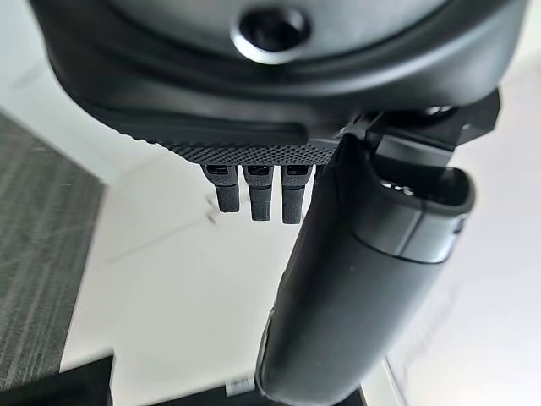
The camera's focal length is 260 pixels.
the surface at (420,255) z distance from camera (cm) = 6.2
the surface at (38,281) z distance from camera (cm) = 69.4
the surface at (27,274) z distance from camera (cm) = 67.4
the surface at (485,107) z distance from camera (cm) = 5.7
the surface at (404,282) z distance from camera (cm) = 6.7
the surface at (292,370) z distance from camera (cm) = 9.6
